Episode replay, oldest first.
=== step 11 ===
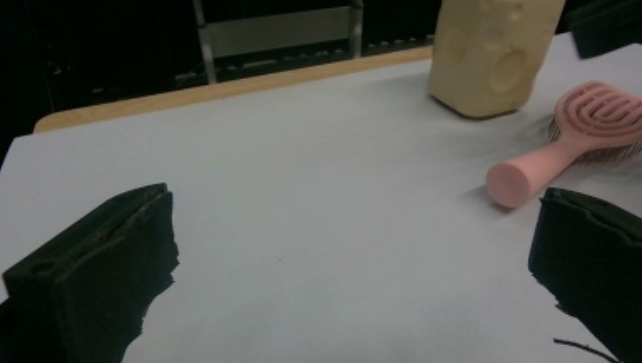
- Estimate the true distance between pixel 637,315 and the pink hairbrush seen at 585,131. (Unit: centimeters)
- 27.5 cm
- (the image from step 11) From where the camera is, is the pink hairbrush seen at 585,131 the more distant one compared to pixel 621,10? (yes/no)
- yes
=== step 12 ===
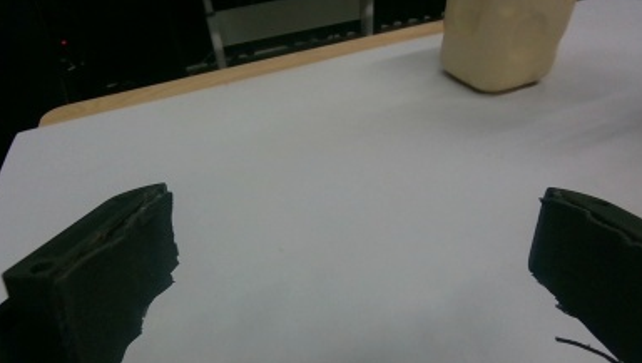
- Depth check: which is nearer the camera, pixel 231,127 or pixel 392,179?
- pixel 392,179
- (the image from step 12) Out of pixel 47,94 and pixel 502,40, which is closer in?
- pixel 502,40
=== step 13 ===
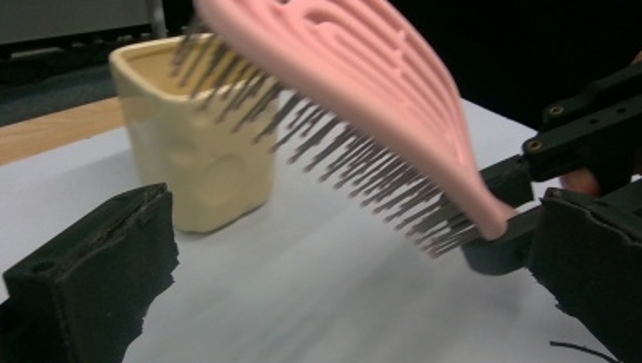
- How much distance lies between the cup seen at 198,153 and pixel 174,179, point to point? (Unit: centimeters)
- 2.6 cm
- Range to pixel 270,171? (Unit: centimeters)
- 26.6 cm
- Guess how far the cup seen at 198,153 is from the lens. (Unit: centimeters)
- 20.7 cm
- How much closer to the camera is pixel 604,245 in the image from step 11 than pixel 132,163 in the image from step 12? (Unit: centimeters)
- 20.8 cm
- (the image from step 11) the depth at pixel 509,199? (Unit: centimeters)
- 24.3 cm
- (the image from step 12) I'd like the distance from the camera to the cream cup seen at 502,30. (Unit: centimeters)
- 29.1 cm
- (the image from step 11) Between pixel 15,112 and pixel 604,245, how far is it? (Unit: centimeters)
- 130.3 cm
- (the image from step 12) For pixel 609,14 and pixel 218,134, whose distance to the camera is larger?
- pixel 609,14
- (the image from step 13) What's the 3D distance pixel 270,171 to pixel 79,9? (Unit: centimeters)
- 150.2 cm
